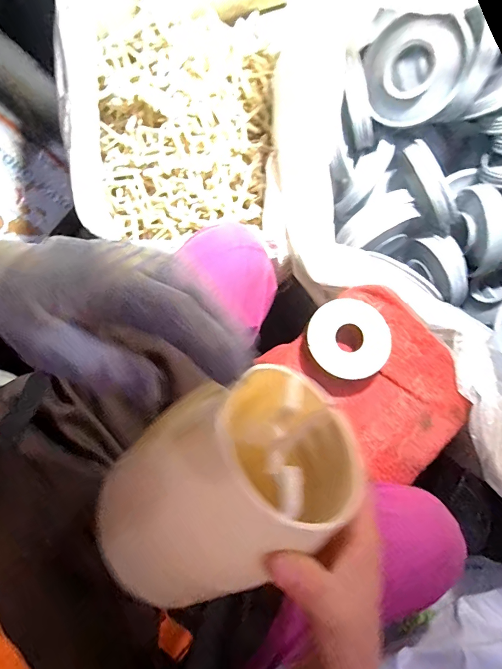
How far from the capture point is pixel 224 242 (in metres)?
0.411

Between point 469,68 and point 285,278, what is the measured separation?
1.201 ft

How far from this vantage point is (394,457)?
0.452 metres

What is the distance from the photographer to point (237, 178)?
21.67 inches

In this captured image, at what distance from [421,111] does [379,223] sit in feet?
0.531

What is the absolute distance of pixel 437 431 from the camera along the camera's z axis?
0.462 m

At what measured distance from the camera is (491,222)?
0.558m

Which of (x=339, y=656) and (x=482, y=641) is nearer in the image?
(x=339, y=656)

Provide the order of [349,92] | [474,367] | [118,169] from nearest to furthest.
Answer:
1. [474,367]
2. [118,169]
3. [349,92]

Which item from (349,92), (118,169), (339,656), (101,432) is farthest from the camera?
(349,92)

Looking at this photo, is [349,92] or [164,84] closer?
[164,84]

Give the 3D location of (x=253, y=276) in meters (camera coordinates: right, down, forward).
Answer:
(0.001, -0.067, 0.429)

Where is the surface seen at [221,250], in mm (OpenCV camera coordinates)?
(-34, -93, 409)

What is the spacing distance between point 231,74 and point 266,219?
8.77 inches

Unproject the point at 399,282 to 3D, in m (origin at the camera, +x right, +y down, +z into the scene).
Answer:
(0.214, -0.076, 0.551)

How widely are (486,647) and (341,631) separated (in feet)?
1.164

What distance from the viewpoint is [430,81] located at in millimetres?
528

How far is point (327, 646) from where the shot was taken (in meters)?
0.206

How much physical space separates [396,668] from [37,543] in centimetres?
44.4

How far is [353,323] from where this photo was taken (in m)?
0.461

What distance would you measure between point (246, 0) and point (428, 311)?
1.829 feet

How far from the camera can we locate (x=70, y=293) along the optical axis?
162 millimetres

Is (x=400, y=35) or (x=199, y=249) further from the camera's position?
(x=400, y=35)
